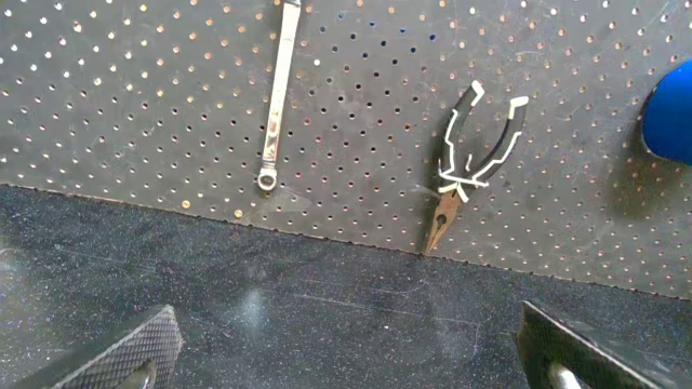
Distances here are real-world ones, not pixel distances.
The distance from point (654, 131) to point (484, 299) is 21 centimetres.
The depth of point (198, 132) is 32 centimetres.
The segment joining point (198, 132) and point (320, 135) has a length of 11 centimetres.
The Euclidean distance from point (224, 137) to point (269, 52) measures 9 centimetres.
From the look of it, point (654, 131) is 31 centimetres from the camera.
In camera coordinates, point (484, 299) has a depth of 34 centimetres.
